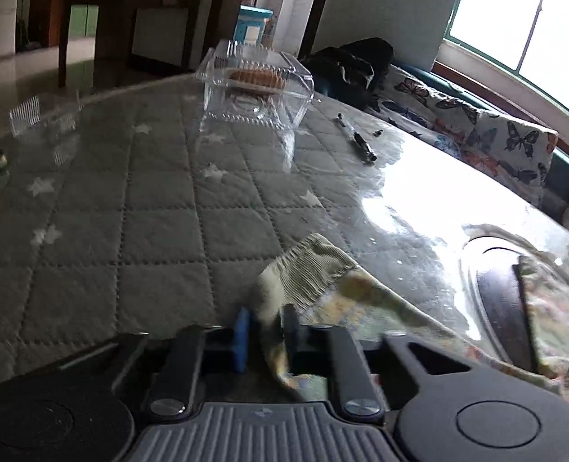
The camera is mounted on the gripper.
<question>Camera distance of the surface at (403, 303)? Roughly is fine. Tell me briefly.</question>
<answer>Roughly 0.21 m.</answer>
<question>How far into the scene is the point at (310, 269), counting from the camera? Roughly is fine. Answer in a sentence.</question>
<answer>I'd say 0.21 m.</answer>
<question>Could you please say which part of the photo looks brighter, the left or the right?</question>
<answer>The right side.</answer>
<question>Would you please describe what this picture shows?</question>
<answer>A dark gripper reaches over a grey surface with a quilted diamond and star pattern, where a crumpled patterned cloth, a clear container holding a brown item and a pen-like object are lying.</answer>
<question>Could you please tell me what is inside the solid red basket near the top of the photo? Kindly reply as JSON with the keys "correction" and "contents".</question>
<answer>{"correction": "The basket-like container is clear, not solid red.", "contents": "a brown item"}</answer>
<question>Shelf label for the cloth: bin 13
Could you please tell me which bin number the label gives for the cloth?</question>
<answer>Bin 13.</answer>
